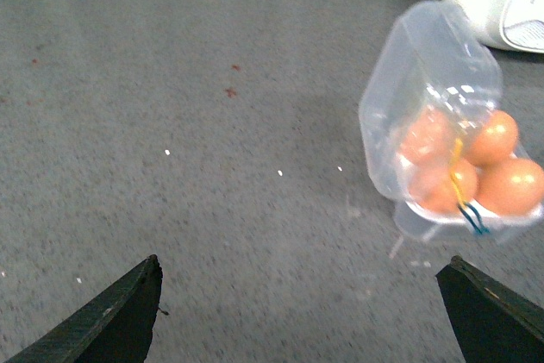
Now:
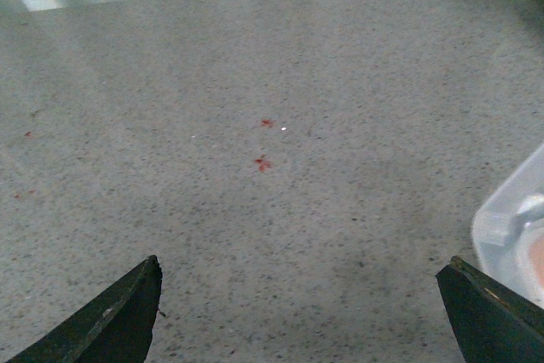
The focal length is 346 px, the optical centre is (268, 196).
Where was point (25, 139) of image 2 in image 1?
[32, 64]
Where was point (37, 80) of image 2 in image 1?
[39, 23]
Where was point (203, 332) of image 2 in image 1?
[182, 184]
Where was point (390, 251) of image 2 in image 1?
[315, 145]
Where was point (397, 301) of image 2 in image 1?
[315, 170]
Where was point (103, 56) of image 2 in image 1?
[100, 11]
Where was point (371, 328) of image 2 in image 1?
[297, 183]
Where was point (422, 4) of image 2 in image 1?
[362, 1]
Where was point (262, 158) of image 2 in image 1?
[231, 88]
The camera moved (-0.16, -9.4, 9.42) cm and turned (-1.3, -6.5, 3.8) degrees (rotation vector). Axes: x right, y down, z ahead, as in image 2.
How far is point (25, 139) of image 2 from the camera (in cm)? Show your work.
Same point in image 1: (32, 64)
Lens distortion: small
Corrected for the turn = (32, 64) rotated by (1.3, 6.5, -3.8) degrees = (76, 78)
Parallax in y = 78 - 139 = -61 px
Pixels from centre = 78 - 196 = -118 px
Depth = (focal length * move down - pixels from centre * move ahead) / parallax = (346 * (-9.4) - (-118) * 9.42) / (-61) = (-3252.4 - (-1111.56)) / (-61) = -2140.84 / (-61) = 35.1 cm
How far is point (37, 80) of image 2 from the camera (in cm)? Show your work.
Same point in image 1: (39, 23)
Lens distortion: small
Corrected for the turn = (39, 23) rotated by (1.3, 6.5, -3.8) degrees = (79, 38)
Parallax in x = 79 - 37 = 42 px
Pixels from centre = 79 - 268 = -189 px
Depth = (focal length * move right - pixels from centre * move ahead) / parallax = (346 * (-0.16) - (-189) * 9.42) / 42 = (-55.36 - (-1780.38)) / 42 = 1725.02 / 42 = 41.1 cm
